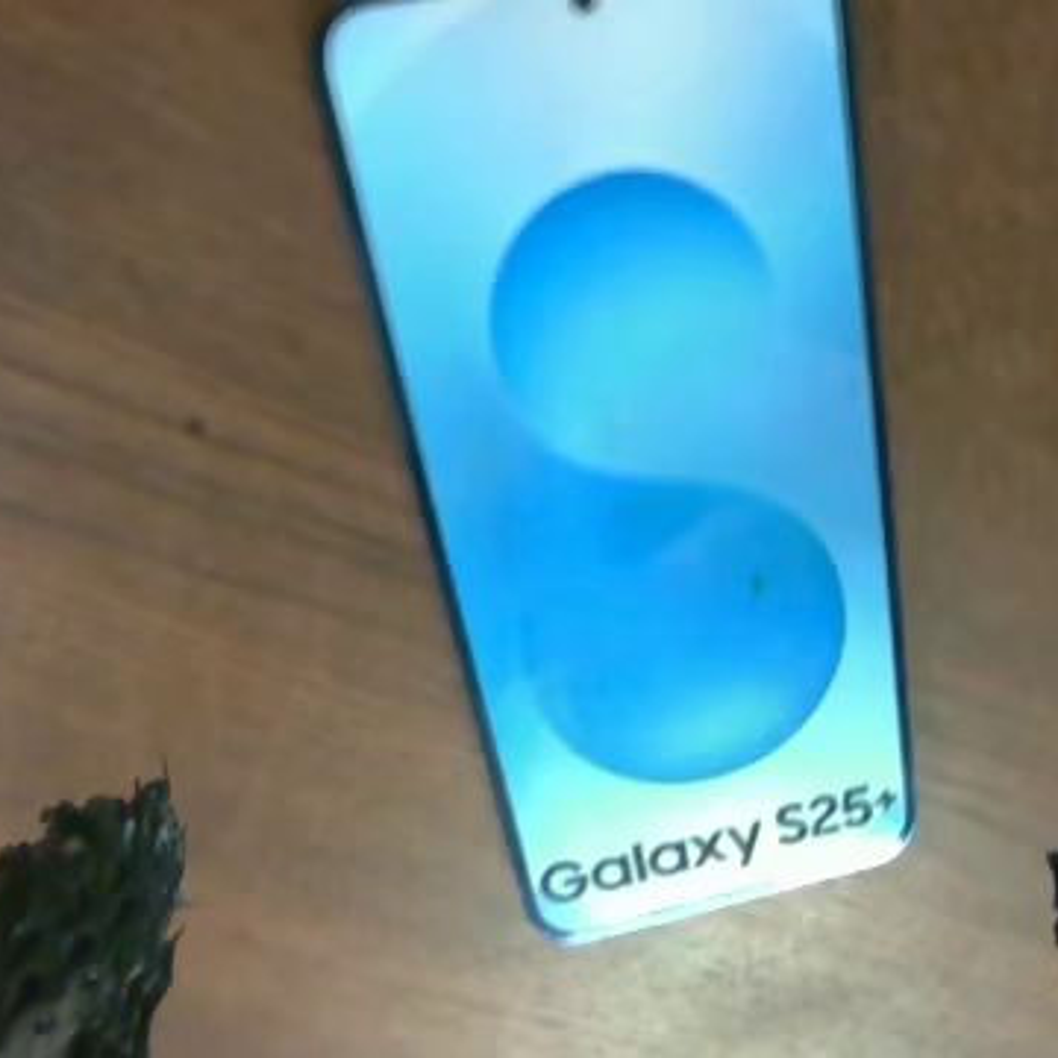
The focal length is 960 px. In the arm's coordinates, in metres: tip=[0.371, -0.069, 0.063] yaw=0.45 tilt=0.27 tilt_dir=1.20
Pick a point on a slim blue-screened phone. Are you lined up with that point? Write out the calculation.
Slim blue-screened phone: at (595, 145)
Where the gripper would land: (553, 625)
Offset right in the picture ≈ 0.007 m
Offset up in the picture ≈ 0.075 m
Picture right, in the arm's axes = (cos(yaw), sin(yaw)) = (cos(0.45), sin(0.45)) = (0.900, 0.435)
Picture up, in the arm's axes = (-sin(yaw), cos(yaw)) = (-0.435, 0.900)
Move = offset right · picture right + offset up · picture up = 0.007 · (0.900, 0.435) + 0.075 · (-0.435, 0.900) = (-0.026, 0.071) m
New position = tip + move = (0.371, -0.069) + (-0.026, 0.071) = (0.345, 0.002) m
Length of the move = √((-0.026)² + 0.071²) = 0.076 m
Lined up (within 0.02 m)? 0.076 ≥ 0.02, so no
